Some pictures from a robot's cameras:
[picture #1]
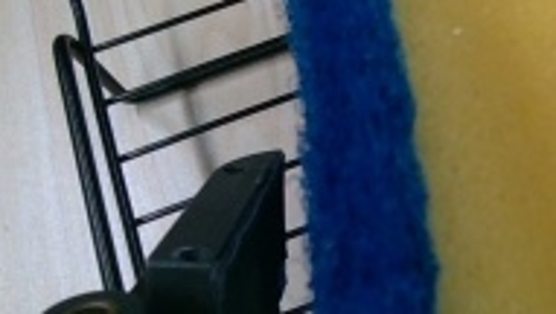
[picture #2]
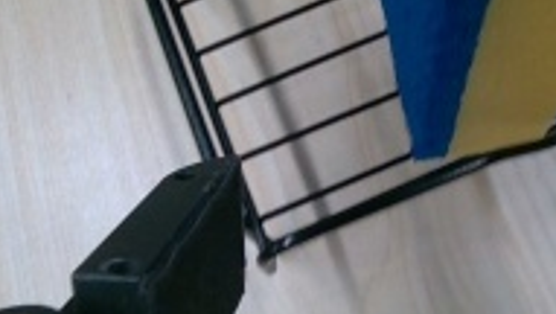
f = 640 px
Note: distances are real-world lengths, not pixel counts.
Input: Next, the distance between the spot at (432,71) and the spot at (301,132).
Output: 10.4 cm
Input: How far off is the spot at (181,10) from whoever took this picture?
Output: 23.4 cm
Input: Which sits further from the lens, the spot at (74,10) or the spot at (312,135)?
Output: the spot at (74,10)
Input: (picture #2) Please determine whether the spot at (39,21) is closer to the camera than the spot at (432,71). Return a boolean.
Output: false
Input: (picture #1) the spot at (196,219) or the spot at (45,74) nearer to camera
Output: the spot at (196,219)
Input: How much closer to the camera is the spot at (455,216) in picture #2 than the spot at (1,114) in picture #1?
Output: 4.0 cm
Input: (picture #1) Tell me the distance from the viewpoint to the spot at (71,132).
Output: 16.7 cm
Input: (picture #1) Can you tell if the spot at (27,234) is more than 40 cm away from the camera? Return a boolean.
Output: false
